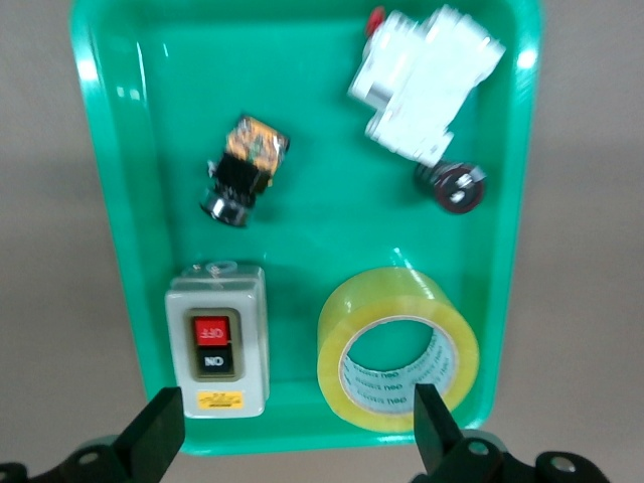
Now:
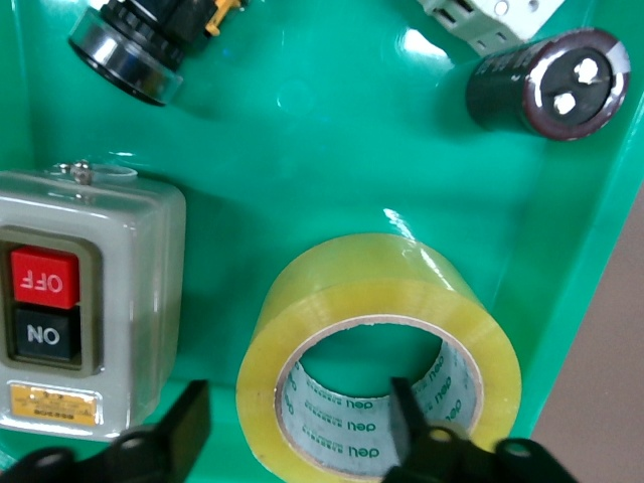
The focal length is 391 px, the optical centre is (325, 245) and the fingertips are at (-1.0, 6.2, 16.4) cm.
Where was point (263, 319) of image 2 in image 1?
[323, 333]
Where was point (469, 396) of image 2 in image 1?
[450, 354]
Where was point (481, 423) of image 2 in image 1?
[460, 367]
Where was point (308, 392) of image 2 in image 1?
[356, 372]
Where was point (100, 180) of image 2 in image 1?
[223, 273]
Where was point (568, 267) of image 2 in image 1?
[492, 269]
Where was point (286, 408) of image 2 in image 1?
[346, 381]
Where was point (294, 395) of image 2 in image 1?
[349, 374]
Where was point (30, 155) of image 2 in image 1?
[173, 264]
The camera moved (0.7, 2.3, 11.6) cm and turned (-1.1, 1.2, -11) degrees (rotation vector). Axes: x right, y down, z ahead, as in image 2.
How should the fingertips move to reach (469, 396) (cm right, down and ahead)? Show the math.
Same point in image 1: (450, 354)
Lens distortion: small
Corrected for the turn = (450, 354) rotated by (1.1, -1.2, 11) degrees = (418, 366)
Disparity in x = 418 - 469 = -51 px
Pixels from centre = 418 - 325 = 93 px
Depth = (focal length · move right - pixels from centre · move ahead) / disparity = (391 · 0.7 - 93 · 11.6) / (-51) = (273.7 - 1078.8) / (-51) = -805.1 / (-51) = 15.8 cm
Right of the camera = (x - centre x) · depth / focal length = (469 - 325) · 15.8 / 391 = 5.8 cm
Down from the camera = (y - centre y) · depth / focal length = (396 - 245) · 15.8 / 391 = 6.1 cm
Offset = (right, down, depth) - fingertips = (5.8, 6.1, 15.8) - (-1.0, 6.2, 16.4) = (6.8, -0.1, -0.6) cm
Would closing now pinch that exact spot? no
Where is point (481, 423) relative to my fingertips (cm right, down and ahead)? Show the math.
Same point in image 1: (460, 367)
Lens distortion: small
Corrected for the turn = (460, 367) rotated by (1.1, -1.2, 11) degrees = (425, 380)
Disparity in x = 425 - 481 = -56 px
Pixels from centre = 425 - 325 = 100 px
Depth = (focal length · move right - pixels from centre · move ahead) / disparity = (391 · 0.7 - 100 · 11.6) / (-56) = (273.7 - 1160) / (-56) = -886.3 / (-56) = 15.8 cm
Right of the camera = (x - centre x) · depth / focal length = (481 - 325) · 15.8 / 391 = 6.3 cm
Down from the camera = (y - centre y) · depth / focal length = (423 - 245) · 15.8 / 391 = 7.2 cm
Offset = (right, down, depth) - fingertips = (6.3, 7.2, 15.8) - (-1.0, 6.2, 16.4) = (7.3, 1.0, -0.6) cm
Would closing now pinch that exact spot? no
